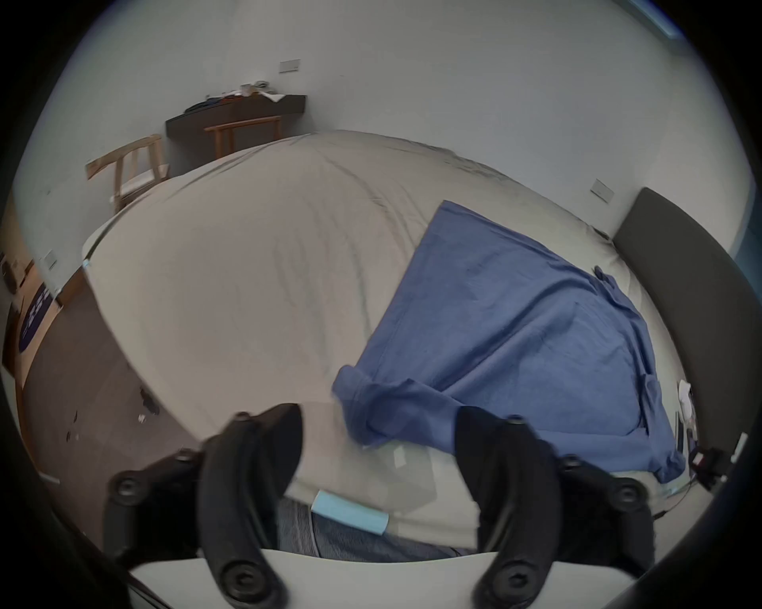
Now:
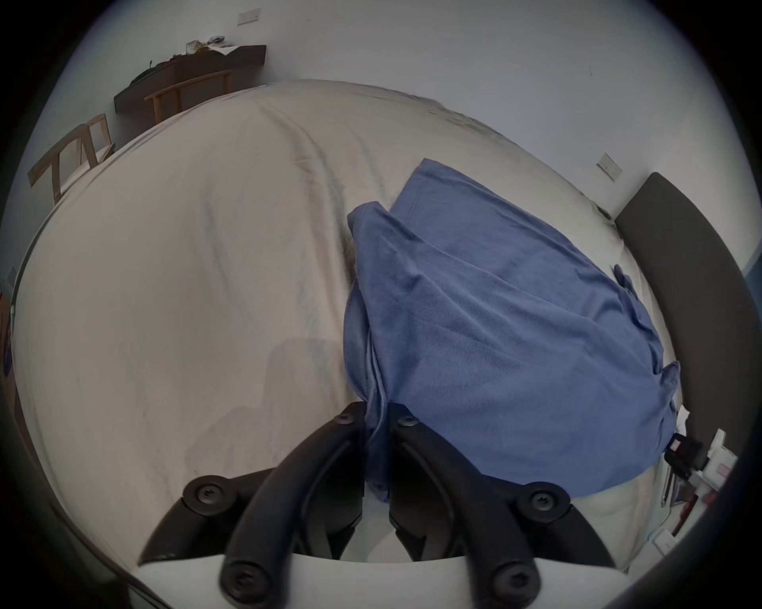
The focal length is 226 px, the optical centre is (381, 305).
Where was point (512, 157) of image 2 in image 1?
[511, 195]
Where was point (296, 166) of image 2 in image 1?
[374, 202]
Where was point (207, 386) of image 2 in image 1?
[358, 283]
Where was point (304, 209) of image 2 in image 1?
[387, 224]
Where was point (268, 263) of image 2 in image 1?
[378, 243]
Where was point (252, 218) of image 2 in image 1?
[361, 225]
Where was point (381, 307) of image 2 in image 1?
[433, 261]
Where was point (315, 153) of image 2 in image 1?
[381, 195]
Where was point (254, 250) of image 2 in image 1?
[369, 238]
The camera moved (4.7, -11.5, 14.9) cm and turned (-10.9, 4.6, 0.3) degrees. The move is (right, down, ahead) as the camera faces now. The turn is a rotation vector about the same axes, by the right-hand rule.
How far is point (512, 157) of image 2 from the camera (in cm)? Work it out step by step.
Same point in image 1: (511, 195)
Lens distortion: too large to triangulate
Depth ≈ 53.2 cm
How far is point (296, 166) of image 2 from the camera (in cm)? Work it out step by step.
Same point in image 1: (374, 202)
Lens distortion: too large to triangulate
Depth ≈ 20.6 cm
